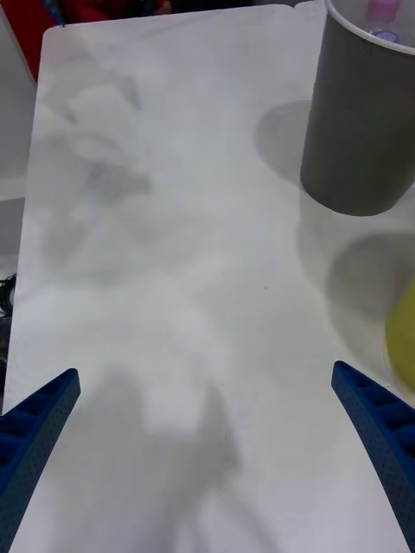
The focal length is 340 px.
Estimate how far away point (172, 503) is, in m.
0.315
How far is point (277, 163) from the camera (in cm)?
54.4
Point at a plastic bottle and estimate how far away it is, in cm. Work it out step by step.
Location: (380, 18)
Opposite edges: (366, 20), (394, 21)
Apparent size = √((394 − 366)² + (21 − 20)²) = 28 px
True size ≈ 3.0 cm
Distance = focal length × true size ÷ apparent size = 340 × 3.0 ÷ 28 = 36.4 cm
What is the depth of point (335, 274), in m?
0.439
